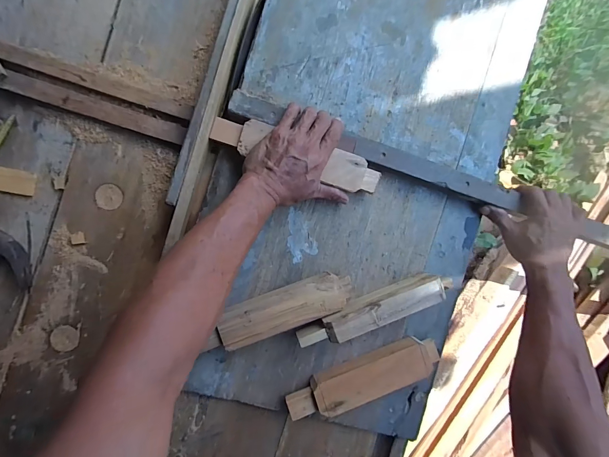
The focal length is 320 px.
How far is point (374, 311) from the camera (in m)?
0.428
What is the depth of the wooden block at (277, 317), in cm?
43.9
